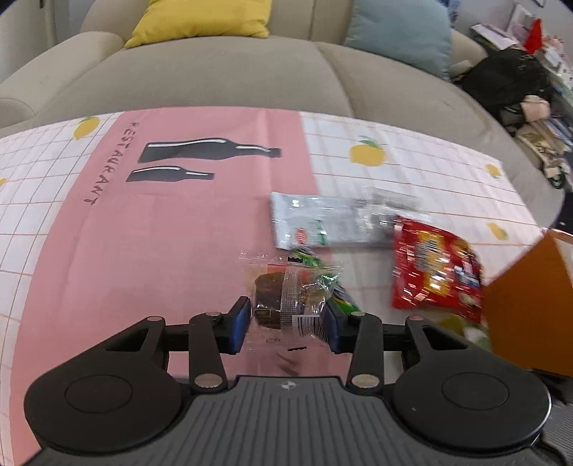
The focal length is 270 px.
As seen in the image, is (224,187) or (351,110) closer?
(224,187)

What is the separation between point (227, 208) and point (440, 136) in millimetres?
470

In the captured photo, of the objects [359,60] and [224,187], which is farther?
[359,60]

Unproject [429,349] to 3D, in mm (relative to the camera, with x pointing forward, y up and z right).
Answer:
(69, -34, 44)

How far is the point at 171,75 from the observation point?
1.390 feet

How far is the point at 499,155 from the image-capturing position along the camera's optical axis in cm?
52.8

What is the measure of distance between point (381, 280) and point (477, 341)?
0.413ft

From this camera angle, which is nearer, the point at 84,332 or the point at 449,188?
the point at 84,332

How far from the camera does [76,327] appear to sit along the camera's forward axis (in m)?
0.15

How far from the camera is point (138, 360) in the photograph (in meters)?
0.06

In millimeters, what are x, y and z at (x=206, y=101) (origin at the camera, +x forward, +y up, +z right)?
(383, 226, -134)

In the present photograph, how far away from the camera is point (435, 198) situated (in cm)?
31.6

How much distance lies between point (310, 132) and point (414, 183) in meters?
0.16

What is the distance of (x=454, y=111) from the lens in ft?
1.81

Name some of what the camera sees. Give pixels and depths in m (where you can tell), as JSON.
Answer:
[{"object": "clear-wrapped brown cake", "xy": [282, 301]}, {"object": "yellow cushion", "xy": [203, 19], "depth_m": 0.554}, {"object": "blue cushion", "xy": [400, 30], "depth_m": 0.694}]

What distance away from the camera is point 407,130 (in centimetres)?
42.8

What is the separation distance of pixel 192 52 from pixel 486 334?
30.08 inches

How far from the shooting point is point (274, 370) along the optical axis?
17.1 cm
